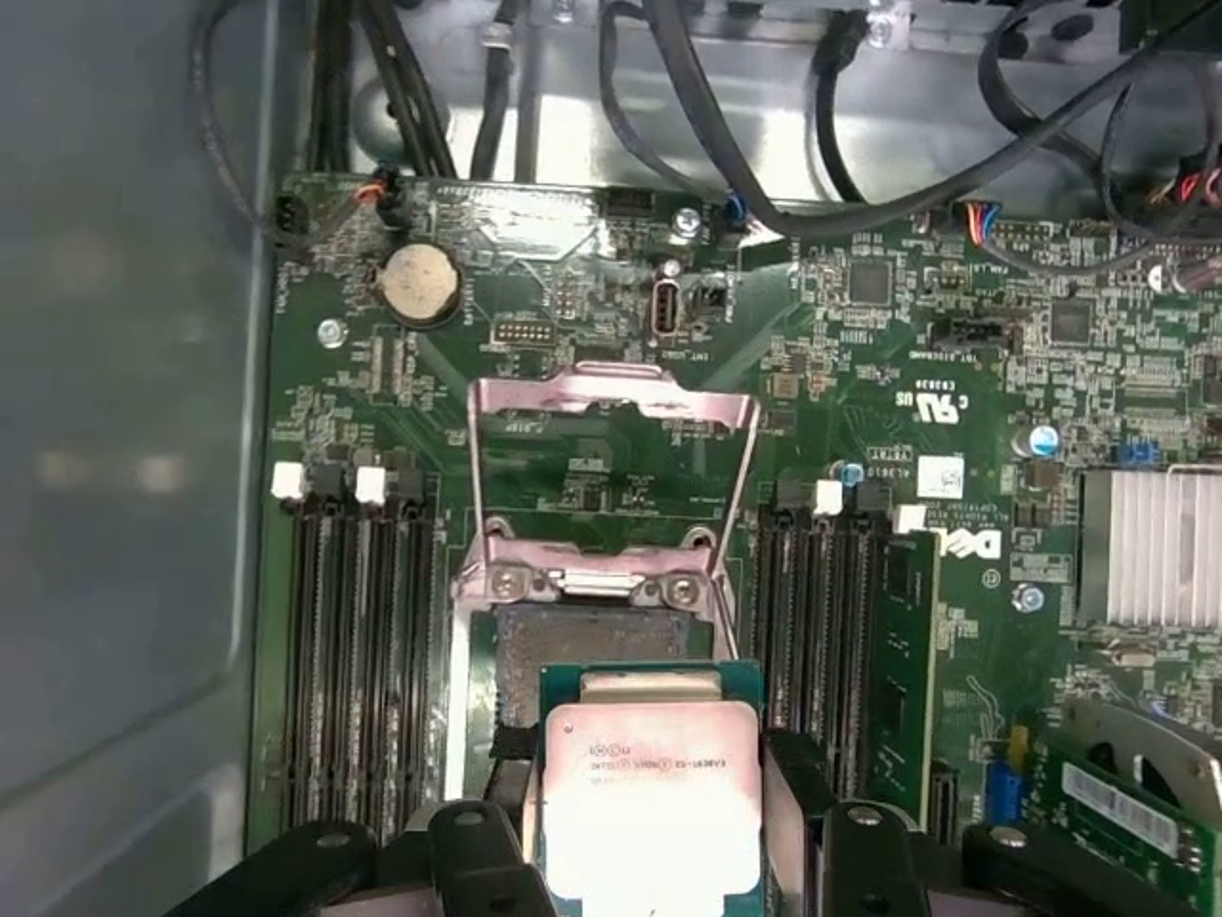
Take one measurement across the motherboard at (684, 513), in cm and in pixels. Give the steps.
True span ≈ 25.1 cm
Endpoints: (264, 513), (1179, 513)
Span in the image = 1179 - 264 = 915 px
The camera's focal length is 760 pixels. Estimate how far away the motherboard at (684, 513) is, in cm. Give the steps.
Depth = focal length · true span / span in the image = 760 · 25.1 / 915 = 20.8 cm
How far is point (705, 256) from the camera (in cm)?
21.1
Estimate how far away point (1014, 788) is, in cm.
20.2
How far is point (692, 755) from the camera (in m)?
0.15
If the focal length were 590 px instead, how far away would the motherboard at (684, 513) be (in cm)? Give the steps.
Depth = focal length · true span / span in the image = 590 · 25.1 / 915 = 16.2 cm
